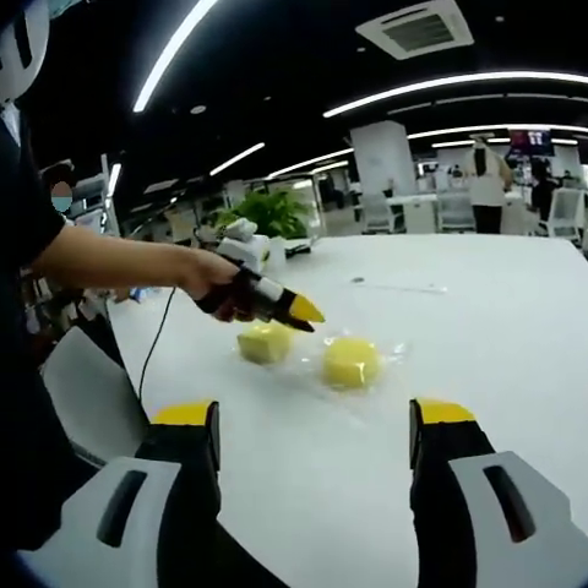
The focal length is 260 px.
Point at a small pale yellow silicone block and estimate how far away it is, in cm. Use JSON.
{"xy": [350, 366], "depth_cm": 32.2}
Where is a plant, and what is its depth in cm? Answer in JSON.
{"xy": [275, 211], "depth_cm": 92.1}
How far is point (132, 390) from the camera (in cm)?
42.3
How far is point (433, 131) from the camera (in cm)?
473.1
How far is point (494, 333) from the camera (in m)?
0.341
